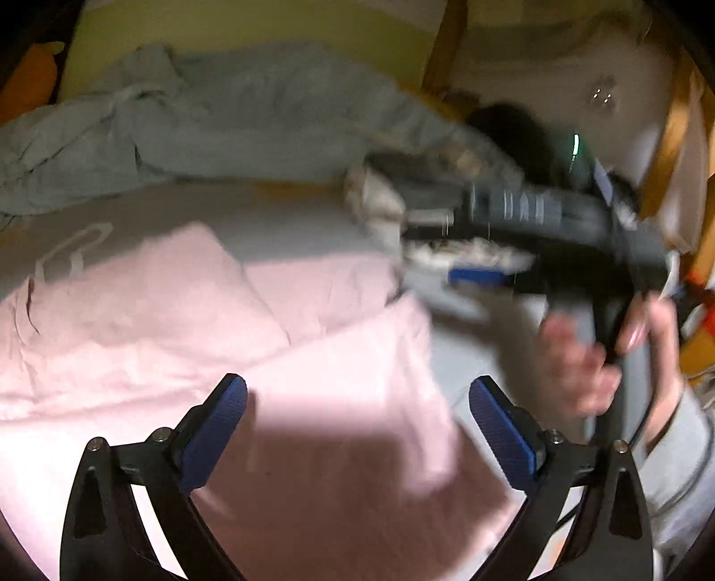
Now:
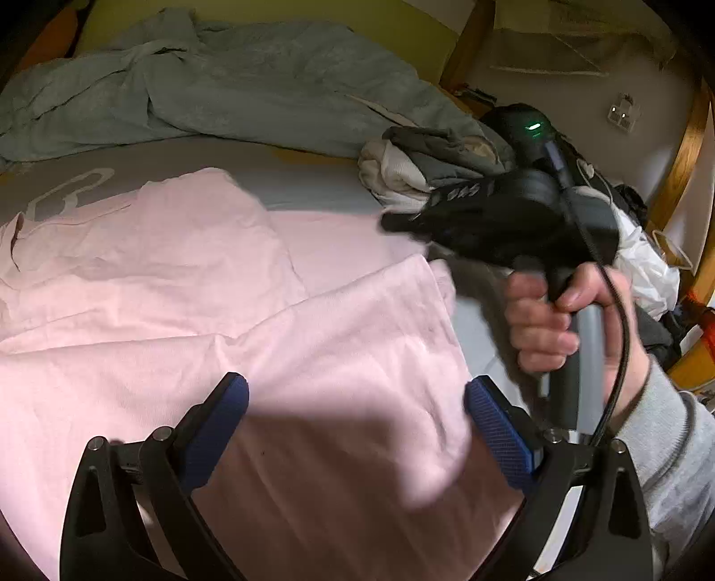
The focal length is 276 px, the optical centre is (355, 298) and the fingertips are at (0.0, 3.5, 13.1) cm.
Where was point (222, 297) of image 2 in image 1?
[220, 351]
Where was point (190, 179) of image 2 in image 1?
[180, 236]
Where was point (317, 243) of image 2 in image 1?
[298, 292]
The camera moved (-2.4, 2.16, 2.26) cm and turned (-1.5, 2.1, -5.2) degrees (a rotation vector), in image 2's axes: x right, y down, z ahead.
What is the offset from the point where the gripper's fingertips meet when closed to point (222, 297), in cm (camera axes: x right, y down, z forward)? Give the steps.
In image 1: (220, 351)
Lens distortion: too large to triangulate
Depth by eye: about 13.4 cm
Right of the camera: about -7.0 cm
Down from the camera: about 0.0 cm
Offset = (right, down, depth) - fingertips = (-7.0, 0.0, 13.4) - (0.0, 3.5, 13.1) = (-7.0, -3.5, 0.3) cm
Between the fingers? no
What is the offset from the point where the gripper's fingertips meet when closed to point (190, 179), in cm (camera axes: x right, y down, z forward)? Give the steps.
In image 1: (180, 236)
Lens distortion: too large to triangulate
Depth by eye: about 17.2 cm
Right of the camera: about -12.9 cm
Down from the camera: about -9.3 cm
Offset = (right, down, depth) - fingertips = (-12.9, -9.3, 17.2) - (0.0, 3.5, 13.1) = (-12.9, -12.8, 4.1) cm
Between the fingers? no
